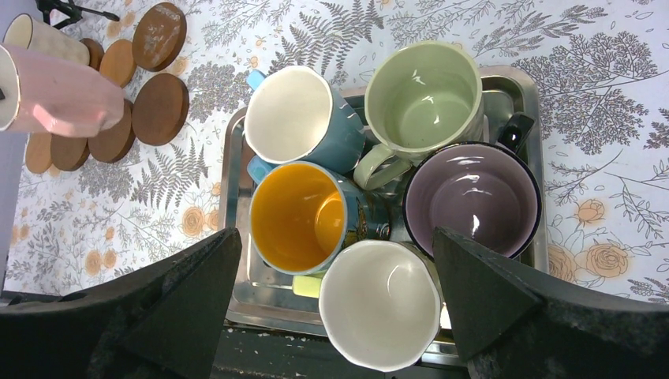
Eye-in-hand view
If the pink mug seen at [61, 100] is pushed straight away from the pale green mug seen at [424, 95], which way does the pink mug seen at [61, 100] slide in the image, left or right?
Left
Say the mauve mug seen at [472, 193] is blown leftward. Does it drift toward the edge or the middle of the image?
The middle
If a curtain were drawn across the photo starting from the right edge, would the pink mug seen at [61, 100] be hidden before the centre is?
No
